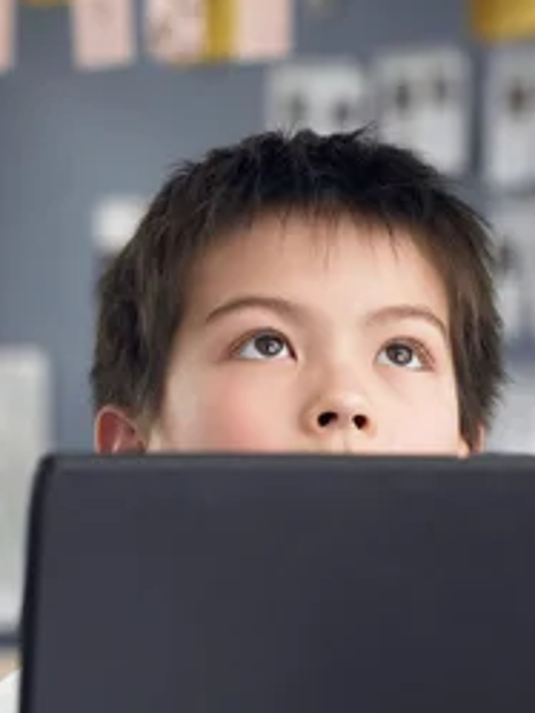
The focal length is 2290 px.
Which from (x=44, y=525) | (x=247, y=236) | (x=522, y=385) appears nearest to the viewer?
(x=44, y=525)

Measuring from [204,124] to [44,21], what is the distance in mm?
397

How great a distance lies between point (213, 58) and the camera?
14.7 ft

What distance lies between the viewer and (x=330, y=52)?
439 cm

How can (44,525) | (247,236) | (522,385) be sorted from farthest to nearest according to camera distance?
(522,385) > (247,236) > (44,525)

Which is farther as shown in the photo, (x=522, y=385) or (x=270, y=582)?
(x=522, y=385)

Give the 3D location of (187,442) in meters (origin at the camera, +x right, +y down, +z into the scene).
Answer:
(-0.04, 0.04, 1.01)

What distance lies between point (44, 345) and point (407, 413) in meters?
3.63

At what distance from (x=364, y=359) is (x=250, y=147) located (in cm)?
17

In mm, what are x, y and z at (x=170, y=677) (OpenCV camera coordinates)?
(-26, 86, 609)

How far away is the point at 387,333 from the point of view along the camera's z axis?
101 centimetres

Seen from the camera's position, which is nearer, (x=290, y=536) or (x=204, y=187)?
(x=290, y=536)

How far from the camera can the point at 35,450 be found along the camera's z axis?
4.55m

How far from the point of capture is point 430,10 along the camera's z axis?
14.2 ft

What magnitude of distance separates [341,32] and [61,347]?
0.83 meters

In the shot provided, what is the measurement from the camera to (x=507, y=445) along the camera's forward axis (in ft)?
14.0

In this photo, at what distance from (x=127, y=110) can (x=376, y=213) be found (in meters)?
3.52

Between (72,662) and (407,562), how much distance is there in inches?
3.8

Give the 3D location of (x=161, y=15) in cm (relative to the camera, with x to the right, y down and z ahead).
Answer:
(-13, -43, 297)

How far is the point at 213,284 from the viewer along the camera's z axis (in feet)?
3.43

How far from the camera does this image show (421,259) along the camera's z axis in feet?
3.53

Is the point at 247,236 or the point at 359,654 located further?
the point at 247,236

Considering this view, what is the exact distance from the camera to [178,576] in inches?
23.9
